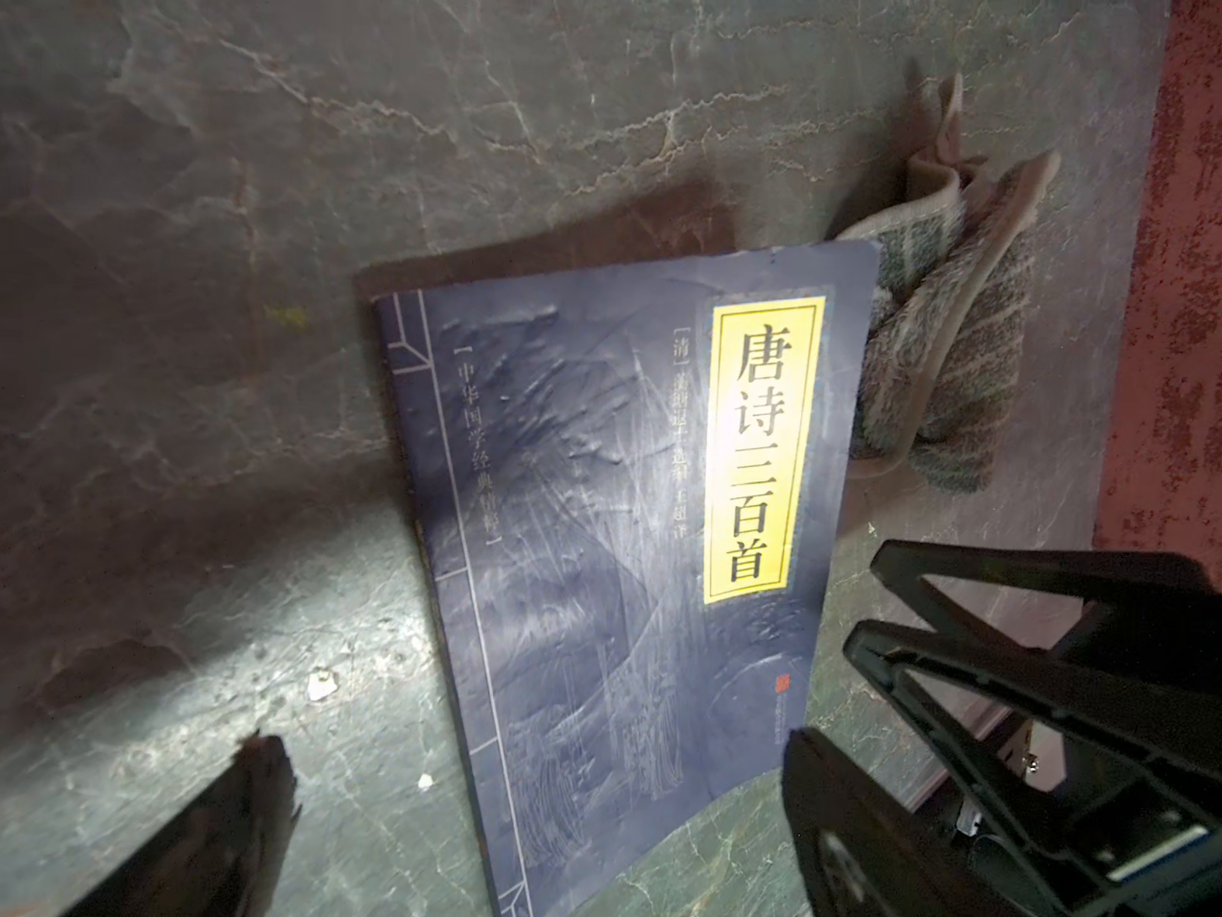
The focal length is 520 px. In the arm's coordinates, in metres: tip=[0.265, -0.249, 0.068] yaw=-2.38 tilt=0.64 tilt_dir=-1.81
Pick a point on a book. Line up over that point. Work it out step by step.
Book: at (624, 409)
Spot straight below the gripper: (441, 648)
Gap right in the picture ≈ 0.052 m
Gap up in the picture ≈ 0.056 m
Picture right, in the arm's axes = (cos(yaw), sin(yaw)) = (cos(-2.38), sin(-2.38)) = (-0.724, -0.690)
Picture up, in the arm's axes = (-sin(yaw), cos(yaw)) = (0.690, -0.724)
Move = gap right * picture right + gap up * picture up = 0.052 * (-0.724, -0.690) + 0.056 * (0.690, -0.724) = (0.001, -0.076) m
Target = tip + move = (0.265, -0.249) + (0.001, -0.076) = (0.266, -0.325) m
Distance to move = sqrt(0.001^2 + (-0.076)^2) = 0.076 m
Already lined up (within 0.02 m)? 0.076 >= 0.02, so no
